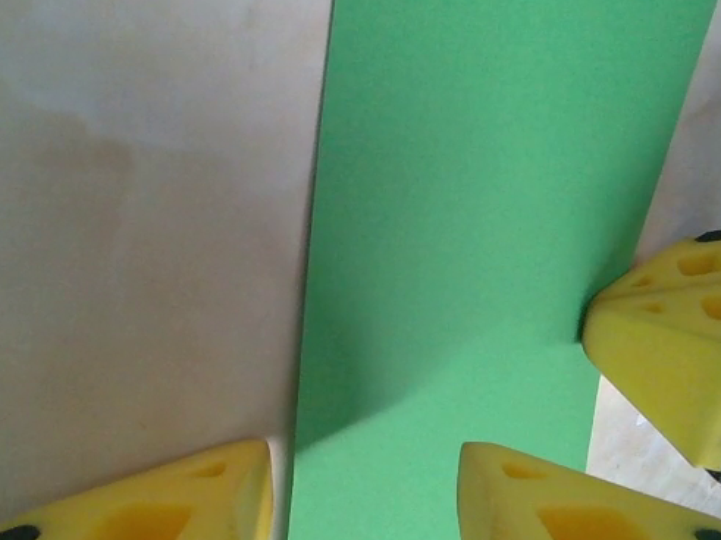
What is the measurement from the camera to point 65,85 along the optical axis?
6.0 cm

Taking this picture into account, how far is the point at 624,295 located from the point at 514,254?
3.9 centimetres

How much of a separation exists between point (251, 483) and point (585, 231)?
9.1 cm

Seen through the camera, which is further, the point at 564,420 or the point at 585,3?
the point at 564,420

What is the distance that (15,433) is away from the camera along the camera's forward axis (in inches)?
2.70

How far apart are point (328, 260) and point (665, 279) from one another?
9.2 cm

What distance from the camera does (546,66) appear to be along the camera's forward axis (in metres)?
0.10

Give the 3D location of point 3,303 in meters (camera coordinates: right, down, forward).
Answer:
(-0.039, 0.004, 0.063)

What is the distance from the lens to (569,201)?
12.3 cm

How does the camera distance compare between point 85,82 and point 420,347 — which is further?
point 420,347

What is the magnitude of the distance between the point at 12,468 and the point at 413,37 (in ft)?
0.26

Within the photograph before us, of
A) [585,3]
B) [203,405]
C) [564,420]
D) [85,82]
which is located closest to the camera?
[85,82]

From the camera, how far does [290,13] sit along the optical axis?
72 millimetres

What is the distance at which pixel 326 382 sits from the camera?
97mm

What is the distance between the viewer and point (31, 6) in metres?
0.06

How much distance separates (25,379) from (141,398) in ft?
0.05

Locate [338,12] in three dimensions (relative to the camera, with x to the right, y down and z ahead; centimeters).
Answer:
(-0.3, -3.4, 7.6)

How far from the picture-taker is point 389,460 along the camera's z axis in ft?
0.38

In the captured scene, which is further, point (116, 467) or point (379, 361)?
point (379, 361)

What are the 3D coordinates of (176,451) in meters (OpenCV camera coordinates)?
(-0.026, 0.026, 0.083)

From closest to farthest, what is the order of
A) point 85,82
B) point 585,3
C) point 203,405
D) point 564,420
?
point 85,82 < point 203,405 < point 585,3 < point 564,420

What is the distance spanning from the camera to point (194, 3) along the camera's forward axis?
6.5 cm

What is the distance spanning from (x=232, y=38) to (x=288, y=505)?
0.08 m
